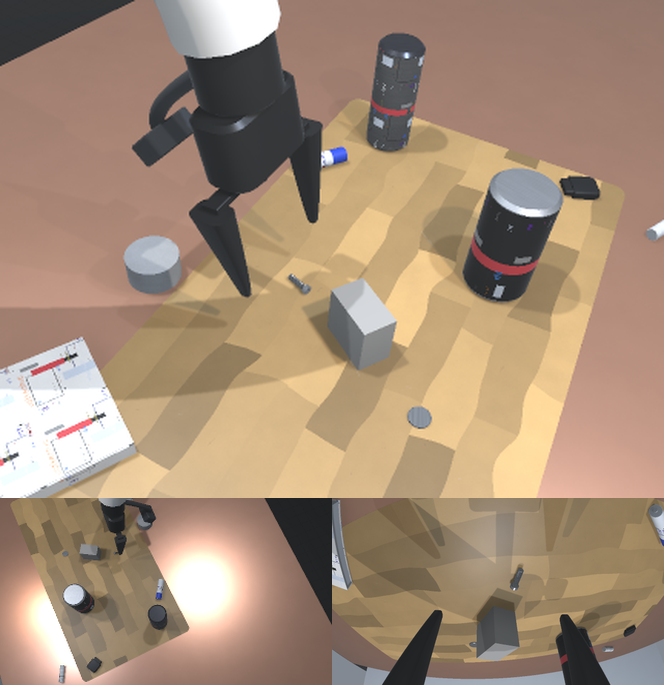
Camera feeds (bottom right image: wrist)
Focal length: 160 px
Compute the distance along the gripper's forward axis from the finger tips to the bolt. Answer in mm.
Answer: 50
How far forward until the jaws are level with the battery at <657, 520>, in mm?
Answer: 39
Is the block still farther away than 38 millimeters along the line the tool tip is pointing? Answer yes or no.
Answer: No.
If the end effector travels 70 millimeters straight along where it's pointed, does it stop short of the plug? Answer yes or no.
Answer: Yes.
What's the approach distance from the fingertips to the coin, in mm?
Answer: 77
